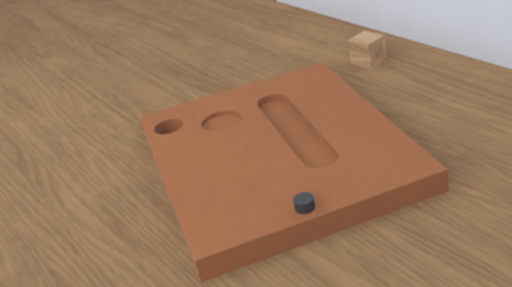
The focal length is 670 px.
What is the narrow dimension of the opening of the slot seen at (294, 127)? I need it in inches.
1 inch
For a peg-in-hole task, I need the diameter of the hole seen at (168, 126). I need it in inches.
1 inch
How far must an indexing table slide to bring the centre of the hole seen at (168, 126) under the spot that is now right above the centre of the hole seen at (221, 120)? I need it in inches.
2 inches
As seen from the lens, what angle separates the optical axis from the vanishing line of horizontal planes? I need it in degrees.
30°
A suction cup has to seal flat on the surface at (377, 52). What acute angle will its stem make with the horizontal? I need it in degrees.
0°
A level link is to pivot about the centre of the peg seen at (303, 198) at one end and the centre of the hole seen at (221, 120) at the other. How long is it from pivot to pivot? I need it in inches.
6 inches
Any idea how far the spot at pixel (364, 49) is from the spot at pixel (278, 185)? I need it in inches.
9 inches
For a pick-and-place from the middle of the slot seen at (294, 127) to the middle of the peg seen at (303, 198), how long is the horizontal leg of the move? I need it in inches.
4 inches
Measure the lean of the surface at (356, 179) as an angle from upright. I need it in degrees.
90°
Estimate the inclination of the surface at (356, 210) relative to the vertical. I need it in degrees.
0°
